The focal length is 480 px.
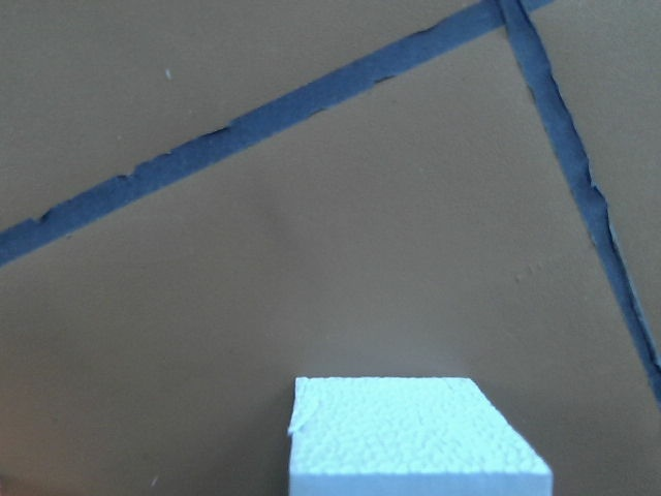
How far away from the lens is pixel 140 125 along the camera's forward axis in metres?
0.15

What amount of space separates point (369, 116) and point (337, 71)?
0.057 ft

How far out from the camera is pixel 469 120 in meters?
0.16

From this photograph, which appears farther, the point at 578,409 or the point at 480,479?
the point at 578,409

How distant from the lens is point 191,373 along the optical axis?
6.36 inches

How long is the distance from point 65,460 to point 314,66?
0.511ft

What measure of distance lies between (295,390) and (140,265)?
0.07 m

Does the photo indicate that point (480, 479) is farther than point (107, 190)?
No

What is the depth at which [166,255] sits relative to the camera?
0.517 feet

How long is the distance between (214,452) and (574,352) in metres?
0.13

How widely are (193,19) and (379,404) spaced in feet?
0.43

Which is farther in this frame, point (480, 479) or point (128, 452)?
point (128, 452)

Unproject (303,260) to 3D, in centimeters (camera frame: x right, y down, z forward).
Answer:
(-0.9, 0.3, 15.9)

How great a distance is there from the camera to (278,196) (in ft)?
0.51

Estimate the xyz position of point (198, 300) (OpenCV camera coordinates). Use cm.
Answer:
(-4.4, 1.6, 15.9)

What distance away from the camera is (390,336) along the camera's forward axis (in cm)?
16.3

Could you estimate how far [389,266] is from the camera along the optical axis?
160 millimetres

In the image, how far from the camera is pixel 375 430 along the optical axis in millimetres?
124

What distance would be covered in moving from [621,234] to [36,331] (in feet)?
0.65

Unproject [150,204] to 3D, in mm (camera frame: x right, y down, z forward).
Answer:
(-58, -15, 156)

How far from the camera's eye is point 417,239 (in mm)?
160
